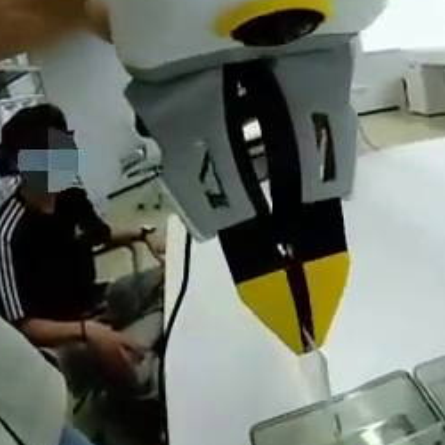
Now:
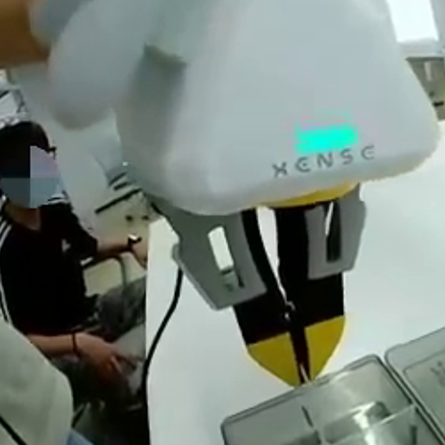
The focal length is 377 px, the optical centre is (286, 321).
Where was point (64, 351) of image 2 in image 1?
[73, 338]
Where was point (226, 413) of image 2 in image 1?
[255, 420]
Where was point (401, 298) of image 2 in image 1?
[425, 313]
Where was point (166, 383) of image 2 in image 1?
[187, 383]
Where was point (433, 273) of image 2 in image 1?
out of view
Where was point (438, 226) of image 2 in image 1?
out of view
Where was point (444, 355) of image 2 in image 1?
out of view
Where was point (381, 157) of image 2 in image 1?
moved
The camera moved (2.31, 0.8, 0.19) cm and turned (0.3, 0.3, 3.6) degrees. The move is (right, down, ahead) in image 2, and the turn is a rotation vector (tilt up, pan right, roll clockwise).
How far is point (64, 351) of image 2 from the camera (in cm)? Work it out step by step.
Match in image 1: (73, 338)
Lens distortion: too large to triangulate
Estimated depth ≈ 85.2 cm
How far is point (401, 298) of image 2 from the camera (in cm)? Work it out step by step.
Match in image 1: (425, 313)
Lens distortion: too large to triangulate
Estimated depth ≈ 35.6 cm
